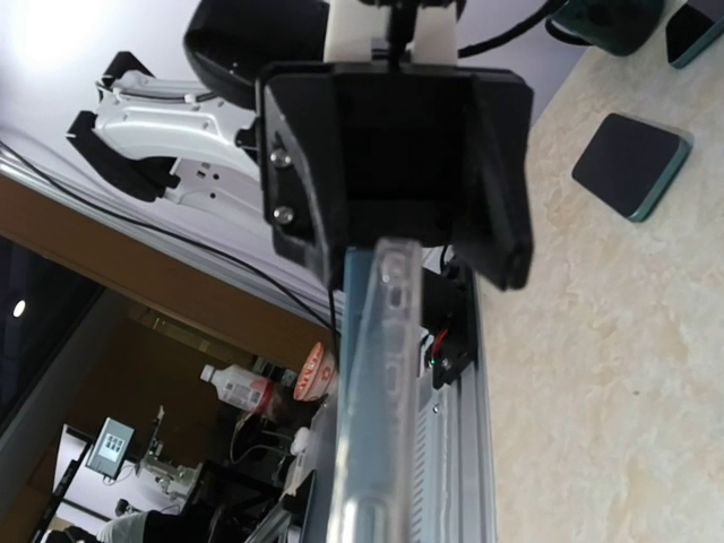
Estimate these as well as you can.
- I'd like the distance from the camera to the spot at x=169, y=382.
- roughly 5492 millimeters
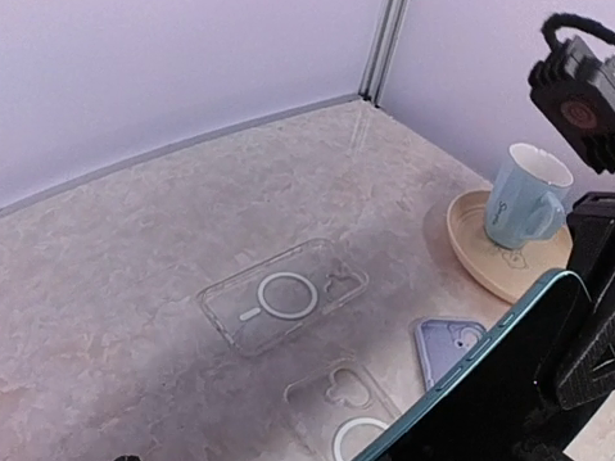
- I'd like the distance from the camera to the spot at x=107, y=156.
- roughly 536 millimeters
